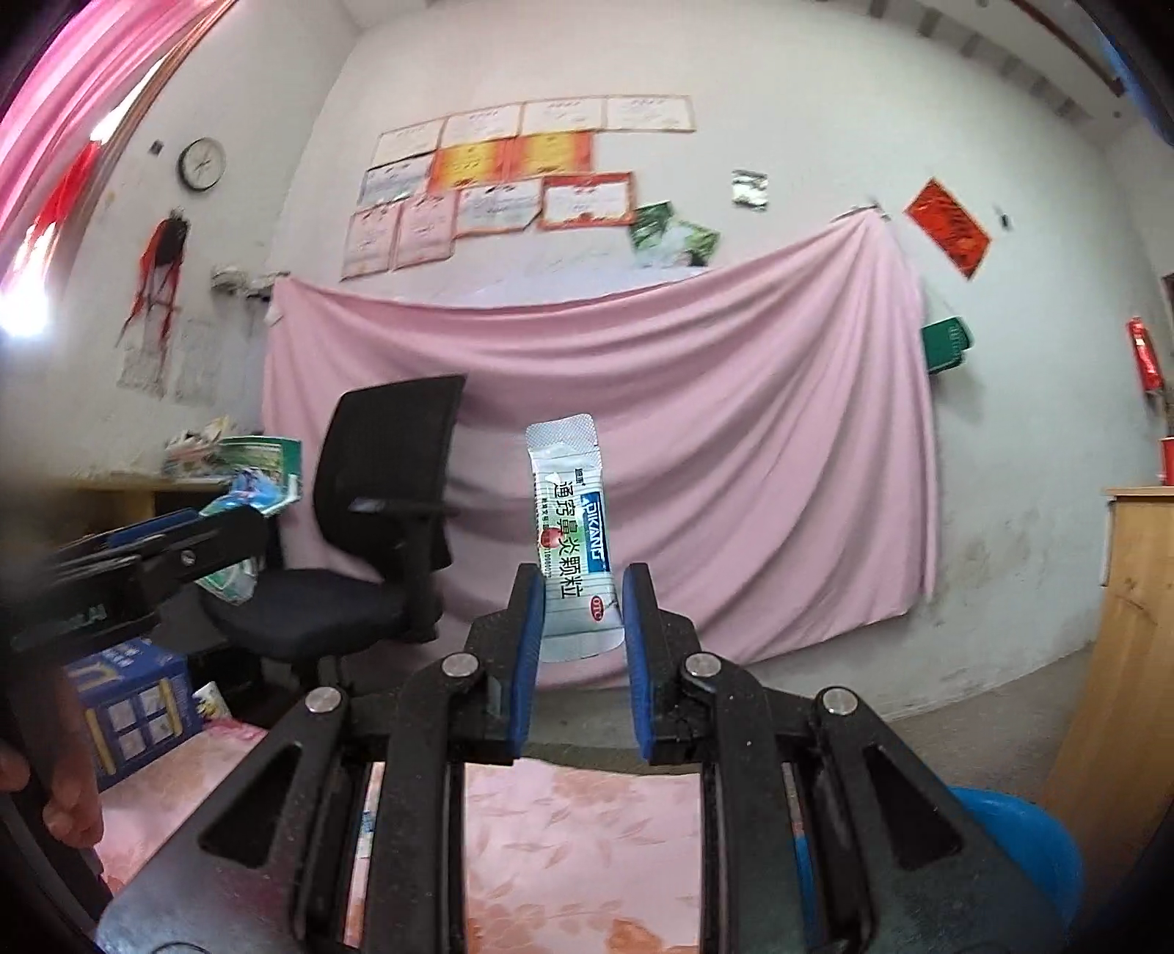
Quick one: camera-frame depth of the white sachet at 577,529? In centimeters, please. 13.3cm
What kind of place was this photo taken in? It was taken indoors, in a lived-in room with pale walls.
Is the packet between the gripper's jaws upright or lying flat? It is upright, with a slight tilt.
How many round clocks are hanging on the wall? There is one round clock on the wall.
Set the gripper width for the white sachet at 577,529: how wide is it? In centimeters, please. 2.1cm
